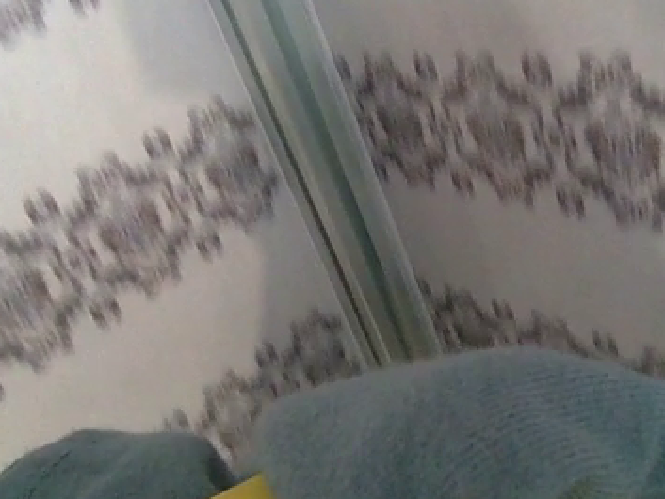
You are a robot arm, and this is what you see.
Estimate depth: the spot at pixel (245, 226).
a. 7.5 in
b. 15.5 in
b
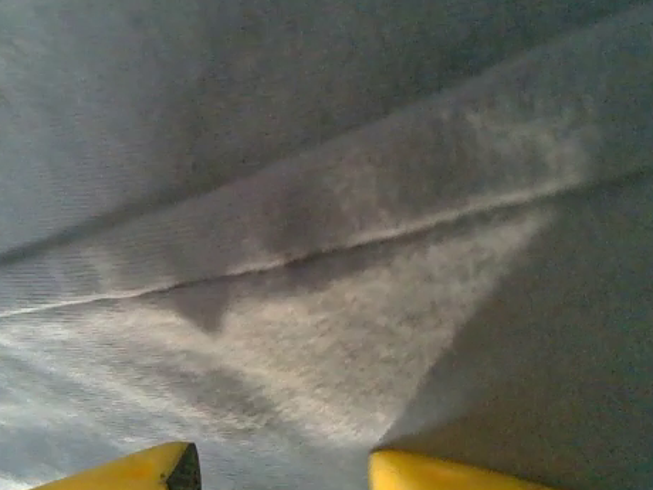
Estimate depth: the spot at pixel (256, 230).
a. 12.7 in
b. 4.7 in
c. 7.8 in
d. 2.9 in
d
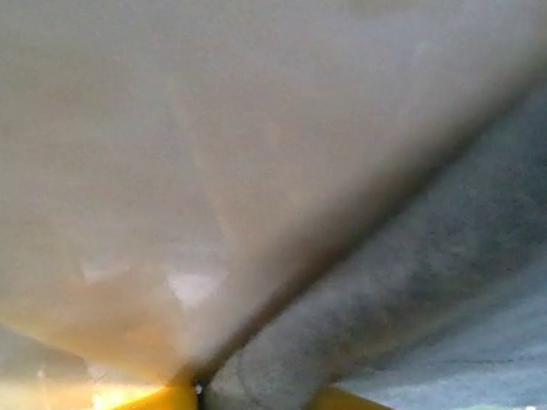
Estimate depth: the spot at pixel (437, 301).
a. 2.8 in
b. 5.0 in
a
